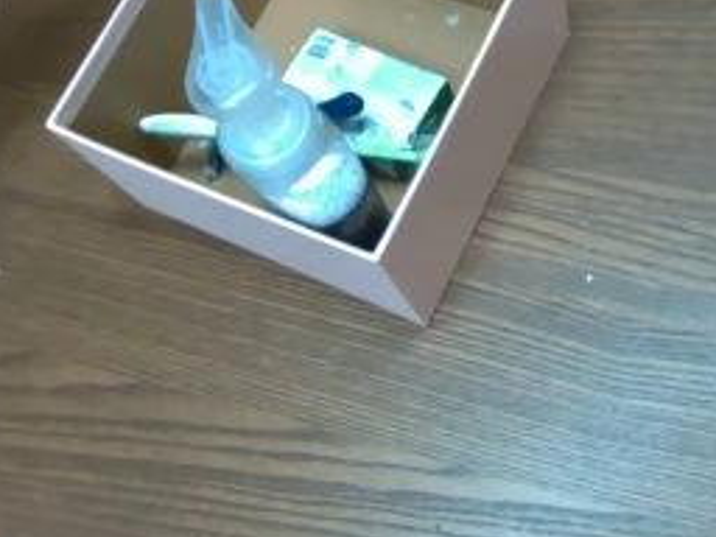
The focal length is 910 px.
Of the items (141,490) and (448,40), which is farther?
(448,40)

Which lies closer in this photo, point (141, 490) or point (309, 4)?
point (141, 490)

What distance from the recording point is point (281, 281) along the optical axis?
49.6 centimetres

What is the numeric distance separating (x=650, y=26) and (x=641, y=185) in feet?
0.316

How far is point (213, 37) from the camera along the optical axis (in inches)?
13.62

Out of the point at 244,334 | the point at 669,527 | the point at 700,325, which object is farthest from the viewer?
the point at 244,334

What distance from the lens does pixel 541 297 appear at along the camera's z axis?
1.490 feet

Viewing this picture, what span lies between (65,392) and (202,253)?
0.107 metres

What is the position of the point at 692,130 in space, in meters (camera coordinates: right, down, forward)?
(0.174, -0.072, 0.462)

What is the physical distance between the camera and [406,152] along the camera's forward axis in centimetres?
47.0

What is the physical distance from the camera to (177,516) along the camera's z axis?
0.468 meters

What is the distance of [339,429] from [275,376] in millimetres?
46

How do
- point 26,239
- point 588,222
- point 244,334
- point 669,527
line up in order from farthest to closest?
point 26,239 > point 244,334 > point 588,222 > point 669,527

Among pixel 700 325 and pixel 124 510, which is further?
pixel 124 510

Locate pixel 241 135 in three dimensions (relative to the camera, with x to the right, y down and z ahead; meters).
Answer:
(-0.046, -0.053, 0.368)

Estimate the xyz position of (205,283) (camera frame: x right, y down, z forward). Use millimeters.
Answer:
(-84, 8, 508)

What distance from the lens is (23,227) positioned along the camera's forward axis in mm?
555

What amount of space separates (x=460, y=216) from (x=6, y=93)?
326mm

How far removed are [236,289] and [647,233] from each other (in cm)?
22.0

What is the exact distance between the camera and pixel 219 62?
0.344 metres

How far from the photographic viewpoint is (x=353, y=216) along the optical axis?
0.404 metres

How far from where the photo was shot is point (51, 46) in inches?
23.56

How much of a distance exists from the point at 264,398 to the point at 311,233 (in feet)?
0.414
